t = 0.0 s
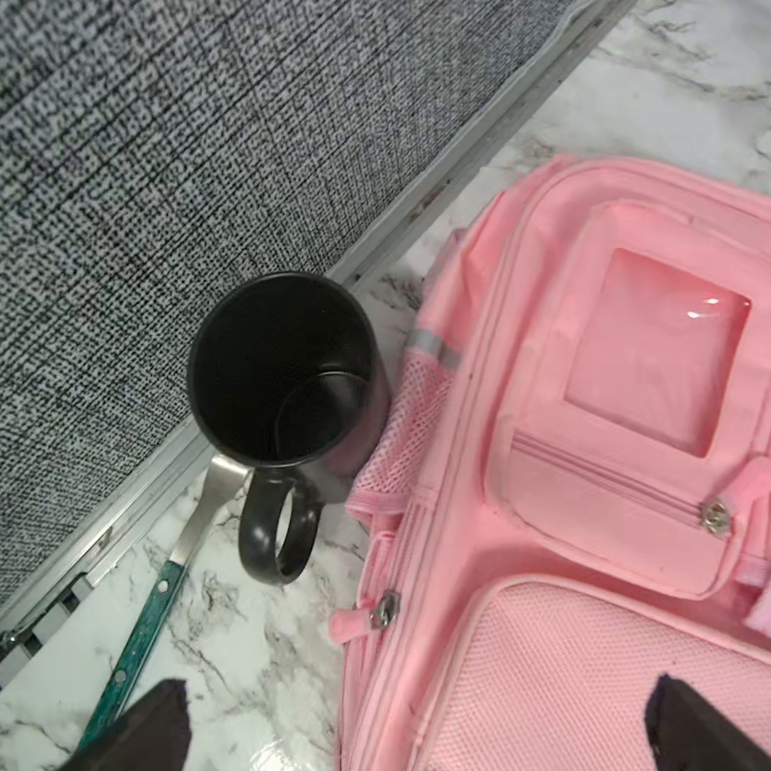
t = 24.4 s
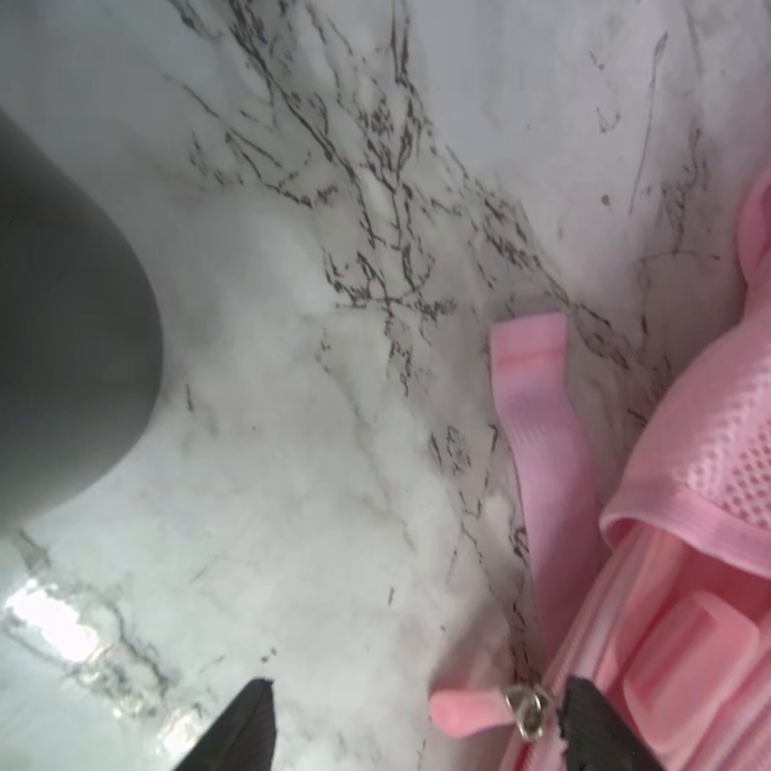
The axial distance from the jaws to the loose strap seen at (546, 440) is 3 inches.
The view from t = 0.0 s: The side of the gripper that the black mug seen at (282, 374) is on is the left.
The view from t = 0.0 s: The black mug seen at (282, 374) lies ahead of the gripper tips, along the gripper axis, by 7 inches.
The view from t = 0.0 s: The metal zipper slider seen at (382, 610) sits 7 inches from the camera.
